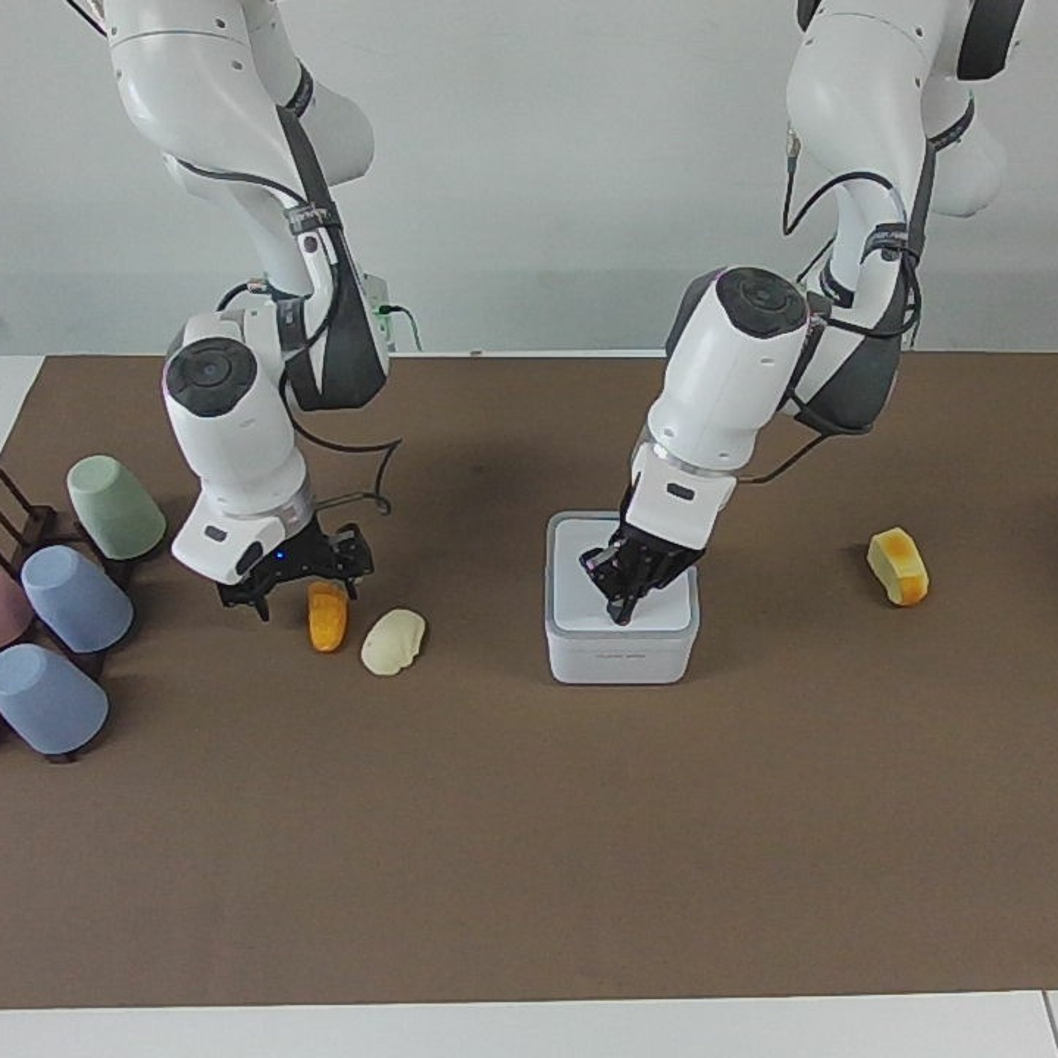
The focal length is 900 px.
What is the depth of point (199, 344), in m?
0.698
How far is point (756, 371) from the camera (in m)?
0.629
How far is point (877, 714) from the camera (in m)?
0.941
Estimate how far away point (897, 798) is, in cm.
88.9
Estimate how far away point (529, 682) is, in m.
0.953
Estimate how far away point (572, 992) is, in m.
0.784
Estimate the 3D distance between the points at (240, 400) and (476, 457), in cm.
46.4
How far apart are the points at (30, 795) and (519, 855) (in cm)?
47.8
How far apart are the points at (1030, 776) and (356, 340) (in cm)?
77.1
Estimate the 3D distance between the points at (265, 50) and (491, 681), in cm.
71.5
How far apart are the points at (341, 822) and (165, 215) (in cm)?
139.6
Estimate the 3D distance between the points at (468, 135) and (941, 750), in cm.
132.9
